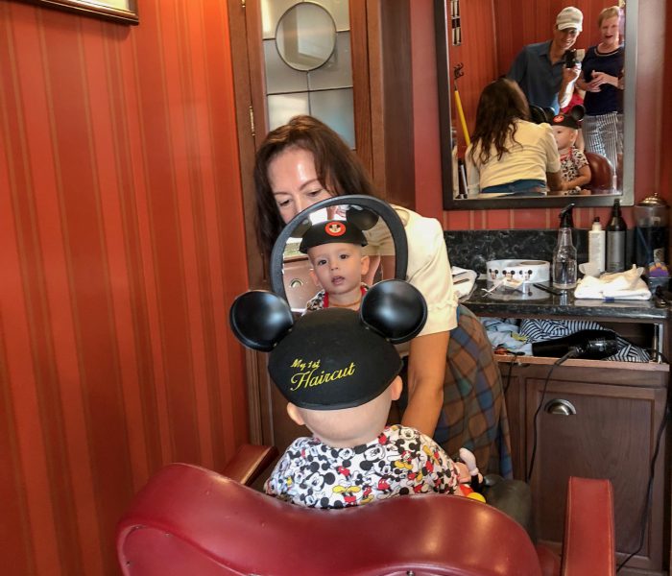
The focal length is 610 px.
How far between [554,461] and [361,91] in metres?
1.36

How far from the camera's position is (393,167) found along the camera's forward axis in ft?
7.07

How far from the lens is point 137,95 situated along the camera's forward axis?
1.72 meters

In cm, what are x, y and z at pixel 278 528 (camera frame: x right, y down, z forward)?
(-5, 22, 55)

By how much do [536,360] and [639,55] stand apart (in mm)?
1110

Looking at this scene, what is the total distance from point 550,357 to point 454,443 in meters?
0.82

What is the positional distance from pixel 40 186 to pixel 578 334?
1607 millimetres

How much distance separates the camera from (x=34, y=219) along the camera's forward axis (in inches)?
54.8

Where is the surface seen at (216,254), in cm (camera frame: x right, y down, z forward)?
(-41, -11, 212)

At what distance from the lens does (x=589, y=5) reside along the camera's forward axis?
2.11 meters

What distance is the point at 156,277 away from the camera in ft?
5.96

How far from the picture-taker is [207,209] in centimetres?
206

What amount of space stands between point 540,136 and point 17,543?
2034 millimetres

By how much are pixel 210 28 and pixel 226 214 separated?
624 millimetres

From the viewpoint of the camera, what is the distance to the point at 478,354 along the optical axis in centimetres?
129

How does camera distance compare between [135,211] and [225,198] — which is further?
[225,198]

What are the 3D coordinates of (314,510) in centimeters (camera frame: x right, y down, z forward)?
(-2, 21, 57)

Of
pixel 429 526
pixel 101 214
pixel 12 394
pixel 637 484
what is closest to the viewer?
pixel 429 526

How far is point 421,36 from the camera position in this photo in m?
2.40

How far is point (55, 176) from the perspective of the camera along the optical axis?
1.45m

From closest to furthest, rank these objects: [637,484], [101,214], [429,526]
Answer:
[429,526] < [101,214] < [637,484]

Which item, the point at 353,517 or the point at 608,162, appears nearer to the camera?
the point at 353,517

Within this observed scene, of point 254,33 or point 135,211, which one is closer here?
point 135,211
